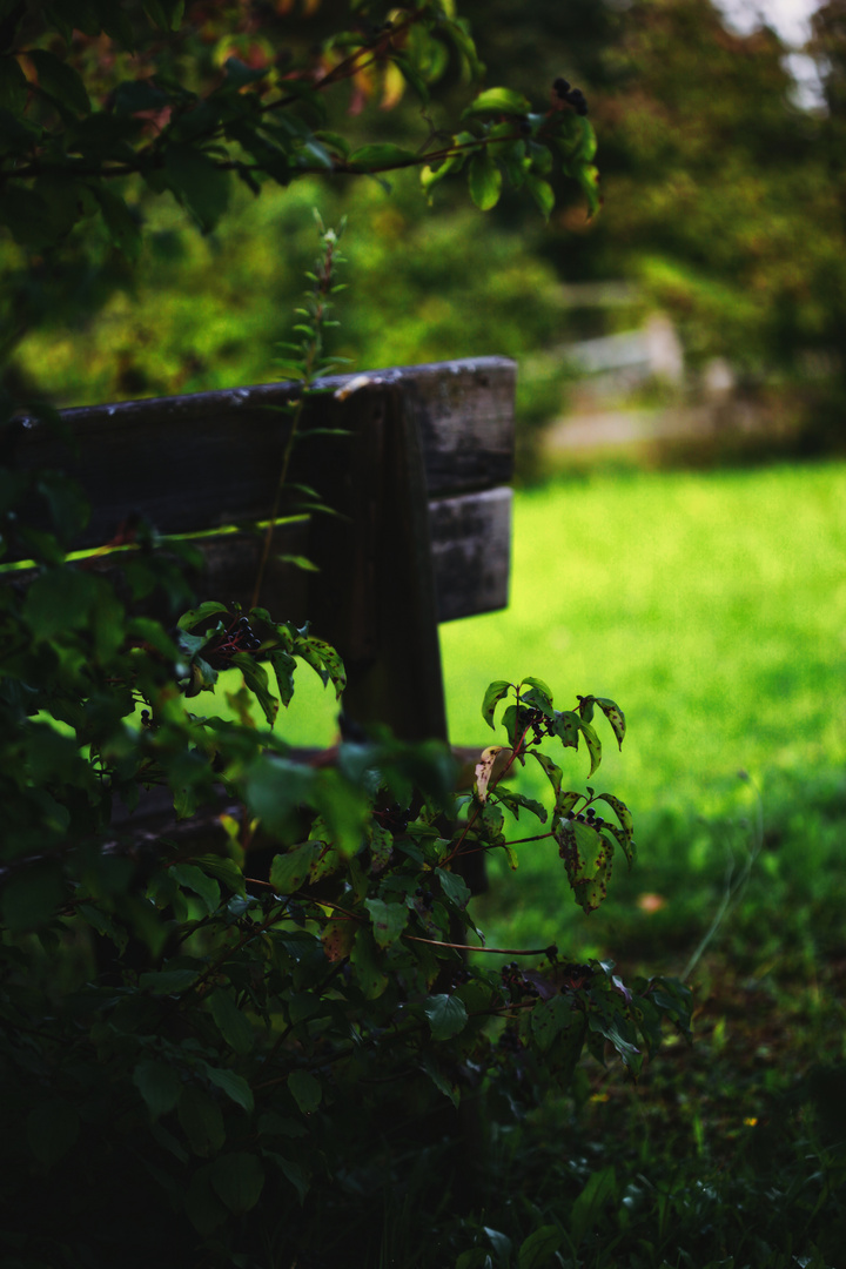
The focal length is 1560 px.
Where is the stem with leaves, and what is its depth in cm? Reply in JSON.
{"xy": [304, 364], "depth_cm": 166.1}
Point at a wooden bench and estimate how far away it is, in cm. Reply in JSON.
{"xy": [363, 475], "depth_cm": 167.8}
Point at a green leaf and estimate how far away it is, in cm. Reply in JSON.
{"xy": [196, 185], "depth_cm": 115.5}
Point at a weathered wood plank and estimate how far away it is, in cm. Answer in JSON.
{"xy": [450, 550], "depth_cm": 185.8}
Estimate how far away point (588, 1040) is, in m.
1.412
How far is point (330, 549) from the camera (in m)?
1.727
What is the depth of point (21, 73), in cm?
128.4
